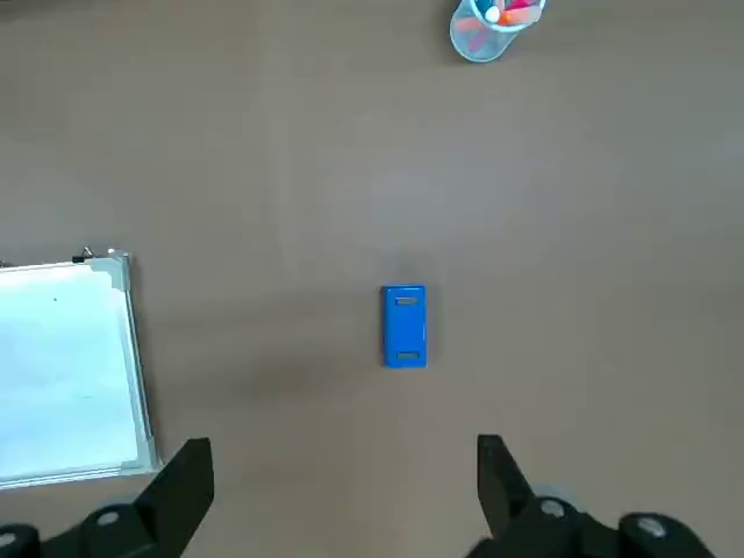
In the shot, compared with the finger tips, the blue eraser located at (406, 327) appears higher.
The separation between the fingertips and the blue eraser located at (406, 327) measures 17.2in.
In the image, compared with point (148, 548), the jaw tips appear higher.
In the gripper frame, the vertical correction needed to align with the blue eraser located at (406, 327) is 2.2in down.
